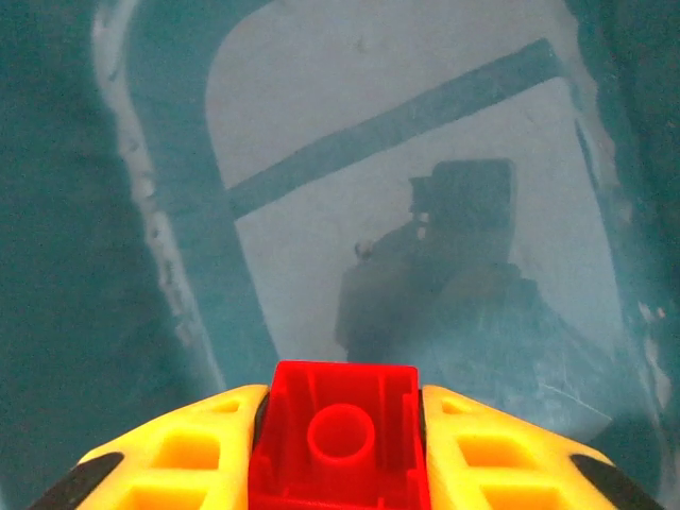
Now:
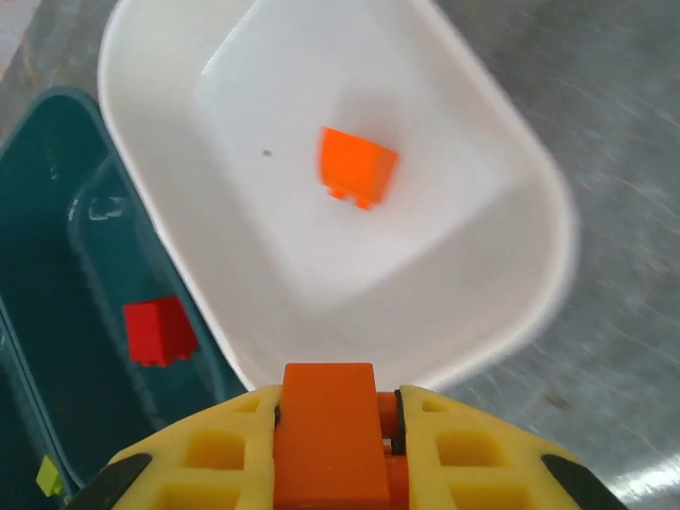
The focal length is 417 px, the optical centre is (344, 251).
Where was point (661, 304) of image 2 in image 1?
out of view
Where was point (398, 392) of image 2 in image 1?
on the gripper
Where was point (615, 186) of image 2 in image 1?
out of view
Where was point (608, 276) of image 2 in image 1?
out of view
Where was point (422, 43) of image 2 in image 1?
out of view
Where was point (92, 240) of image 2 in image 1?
[158, 85]
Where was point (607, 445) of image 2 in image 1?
out of view
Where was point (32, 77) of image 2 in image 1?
out of view
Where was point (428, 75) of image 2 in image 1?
out of view
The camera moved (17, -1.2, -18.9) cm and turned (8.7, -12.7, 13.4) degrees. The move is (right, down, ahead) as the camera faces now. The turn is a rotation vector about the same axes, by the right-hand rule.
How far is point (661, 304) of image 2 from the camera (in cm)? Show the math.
Same point in image 1: out of view, so can't triangulate
Depth by eye ≈ 17.7 cm
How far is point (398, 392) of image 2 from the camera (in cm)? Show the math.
Same point in image 1: it moves with the camera, so can't triangulate
Depth by eye ≈ 8.6 cm
